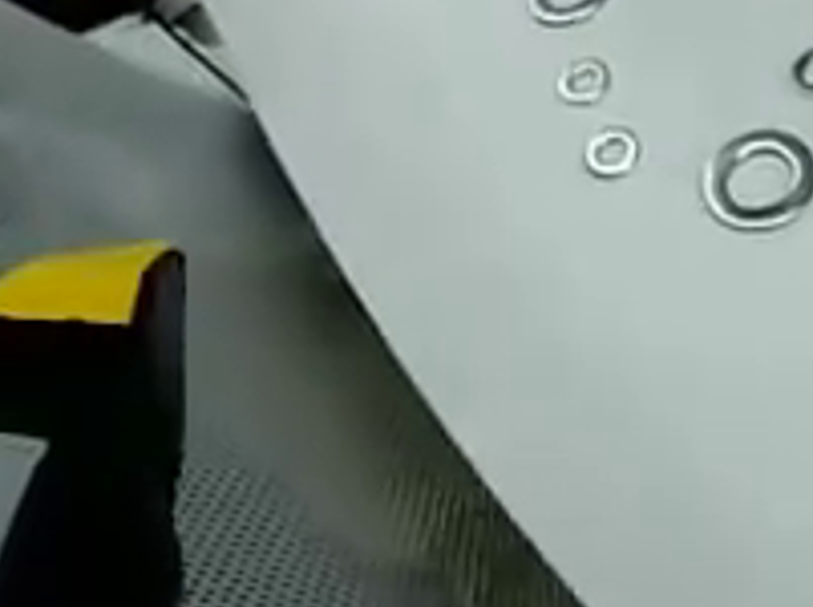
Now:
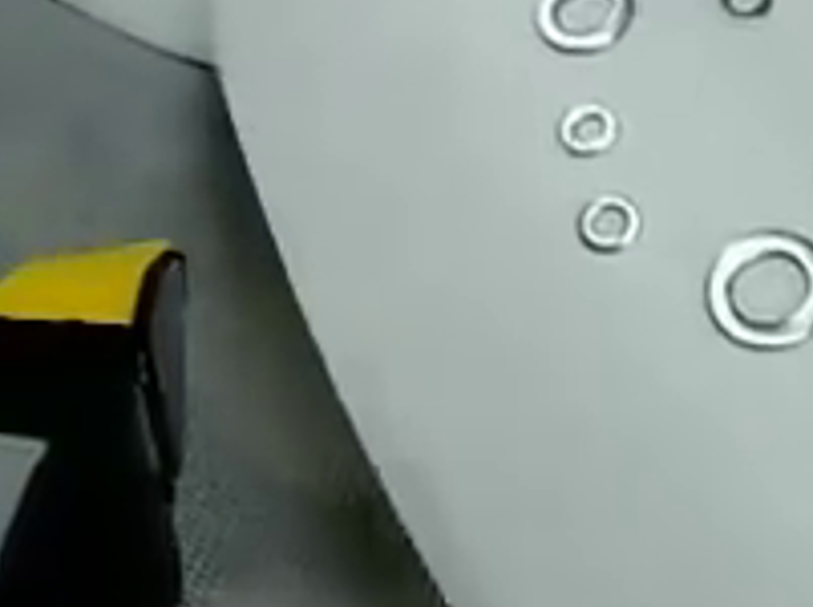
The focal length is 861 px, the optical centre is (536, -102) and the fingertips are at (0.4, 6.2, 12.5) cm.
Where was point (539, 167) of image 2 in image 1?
[543, 119]
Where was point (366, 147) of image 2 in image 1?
[391, 137]
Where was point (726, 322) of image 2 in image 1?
[722, 214]
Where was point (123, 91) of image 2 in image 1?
[167, 131]
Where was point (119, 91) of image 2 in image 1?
[163, 132]
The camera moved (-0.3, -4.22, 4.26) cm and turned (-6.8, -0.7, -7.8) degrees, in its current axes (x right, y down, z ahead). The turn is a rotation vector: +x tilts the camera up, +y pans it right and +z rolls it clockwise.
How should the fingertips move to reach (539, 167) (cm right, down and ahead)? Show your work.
Same point in image 1: (543, 119)
Lens distortion: small
With the camera's turn undone = (543, 119) rotated by (6.8, 0.7, 7.8) degrees = (531, 13)
Parallax in y = 13 − 167 = -154 px
Pixels from centre = 13 − (-102) = 115 px
Depth = (focal length × move down − pixels from centre × move ahead) / parallax = (861 × (-4.22) − 115 × 4.26) / (-154) = (-3633.42 − 489.9) / (-154) = -4123.32 / (-154) = 26.8 cm
Right of the camera ≈ 0.1 cm
Down from the camera ≈ 8.7 cm
Offset = (right, down, depth) − fingertips = (0.1, 8.7, 26.8) − (0.4, 6.2, 12.5) = (-0.3, 2.5, 14.3) cm
Between the fingers? no
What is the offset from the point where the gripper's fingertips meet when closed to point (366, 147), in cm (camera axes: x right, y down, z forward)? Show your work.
Same point in image 1: (391, 137)
Lens distortion: small
With the camera's turn undone = (391, 137) rotated by (6.8, 0.7, 7.8) degrees = (382, 9)
Parallax in y = 9 − 147 = -138 px
Pixels from centre = 9 − (-102) = 111 px
Depth = (focal length × move down − pixels from centre × move ahead) / parallax = (861 × (-4.22) − 111 × 4.26) / (-138) = (-3633.42 − 472.86) / (-138) = -4106.28 / (-138) = 29.8 cm
Right of the camera ≈ -6.2 cm
Down from the camera ≈ 9.0 cm
Offset = (right, down, depth) − fingertips = (-6.2, 9.0, 29.8) − (0.4, 6.2, 12.5) = (-6.6, 2.8, 17.3) cm
Between the fingers? no
